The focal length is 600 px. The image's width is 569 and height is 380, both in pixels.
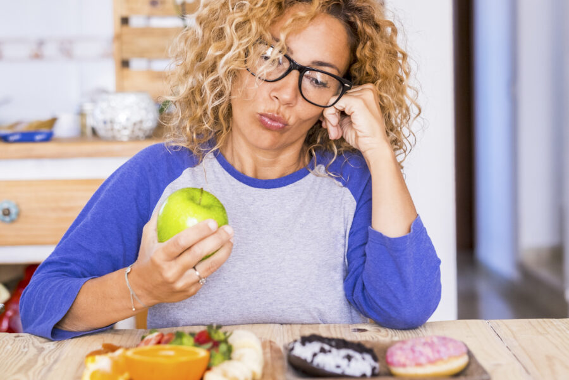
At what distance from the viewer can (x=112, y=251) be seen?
109 cm

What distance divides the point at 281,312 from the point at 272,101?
400 mm

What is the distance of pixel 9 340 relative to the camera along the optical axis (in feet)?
3.06

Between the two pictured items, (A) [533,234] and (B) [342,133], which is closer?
(B) [342,133]

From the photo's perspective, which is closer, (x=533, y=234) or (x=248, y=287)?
(x=248, y=287)

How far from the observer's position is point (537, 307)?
328 centimetres

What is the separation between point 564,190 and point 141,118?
2.31m

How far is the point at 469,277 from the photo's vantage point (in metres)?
4.20

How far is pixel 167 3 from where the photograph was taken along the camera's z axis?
2336 mm

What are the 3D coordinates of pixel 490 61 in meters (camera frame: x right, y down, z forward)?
(1.42, -0.88, 4.14)

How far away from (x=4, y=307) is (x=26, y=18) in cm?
120

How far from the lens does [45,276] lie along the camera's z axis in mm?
1018

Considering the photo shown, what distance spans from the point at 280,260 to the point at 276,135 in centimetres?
24

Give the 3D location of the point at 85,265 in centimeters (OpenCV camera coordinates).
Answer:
(-35, 13, 105)

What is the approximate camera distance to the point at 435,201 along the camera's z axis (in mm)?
1608

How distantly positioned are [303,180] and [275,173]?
6cm

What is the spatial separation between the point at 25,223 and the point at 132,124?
1.49 feet

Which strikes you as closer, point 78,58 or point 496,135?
point 78,58

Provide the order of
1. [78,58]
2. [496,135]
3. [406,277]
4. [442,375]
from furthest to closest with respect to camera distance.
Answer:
[496,135] > [78,58] > [406,277] > [442,375]

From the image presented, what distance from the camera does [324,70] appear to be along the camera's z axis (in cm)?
115

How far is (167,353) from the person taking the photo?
69cm

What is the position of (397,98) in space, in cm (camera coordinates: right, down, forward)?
(25, -20, 132)

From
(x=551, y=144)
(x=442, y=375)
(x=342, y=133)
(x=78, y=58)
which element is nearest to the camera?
(x=442, y=375)
